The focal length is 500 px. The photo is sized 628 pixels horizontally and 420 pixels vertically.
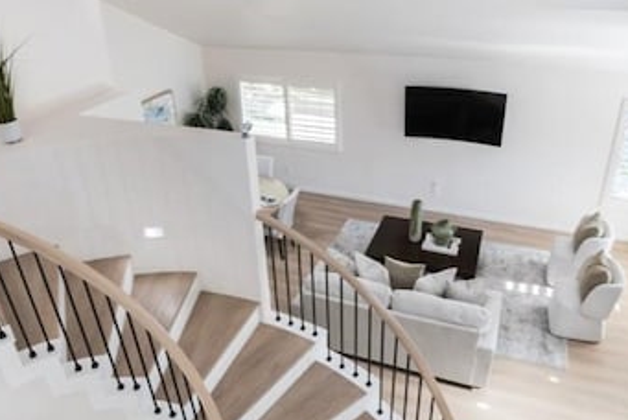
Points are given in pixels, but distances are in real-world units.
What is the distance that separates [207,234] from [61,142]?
49.9 inches

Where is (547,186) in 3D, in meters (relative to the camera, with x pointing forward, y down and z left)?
(7.11, -0.34, -3.26)

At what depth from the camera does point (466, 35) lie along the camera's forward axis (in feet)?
18.6

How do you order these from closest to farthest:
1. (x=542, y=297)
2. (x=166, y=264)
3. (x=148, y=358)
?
(x=148, y=358) → (x=166, y=264) → (x=542, y=297)

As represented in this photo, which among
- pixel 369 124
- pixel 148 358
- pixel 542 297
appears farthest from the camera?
pixel 369 124

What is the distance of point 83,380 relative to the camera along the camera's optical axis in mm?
3088

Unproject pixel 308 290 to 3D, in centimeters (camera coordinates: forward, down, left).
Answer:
(493, 77, 6)

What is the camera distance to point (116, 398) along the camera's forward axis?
319cm

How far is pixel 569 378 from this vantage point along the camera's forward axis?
16.4 ft

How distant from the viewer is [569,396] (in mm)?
4801

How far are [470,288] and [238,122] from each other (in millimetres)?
4927

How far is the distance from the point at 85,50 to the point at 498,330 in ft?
15.8

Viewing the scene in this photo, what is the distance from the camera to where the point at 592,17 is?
4.63 meters

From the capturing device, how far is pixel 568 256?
6.30 metres

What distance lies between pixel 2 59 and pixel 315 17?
3.49m

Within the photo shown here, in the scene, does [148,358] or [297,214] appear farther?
[297,214]

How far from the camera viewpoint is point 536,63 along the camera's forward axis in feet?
21.1

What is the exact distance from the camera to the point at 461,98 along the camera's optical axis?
6.85 metres

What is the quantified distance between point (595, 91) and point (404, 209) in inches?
120

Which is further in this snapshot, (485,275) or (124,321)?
(485,275)

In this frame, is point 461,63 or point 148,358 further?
point 461,63

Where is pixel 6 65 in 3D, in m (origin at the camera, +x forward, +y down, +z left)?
(3.56, -1.07, 2.26)

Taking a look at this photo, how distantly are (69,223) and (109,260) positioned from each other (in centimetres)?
44
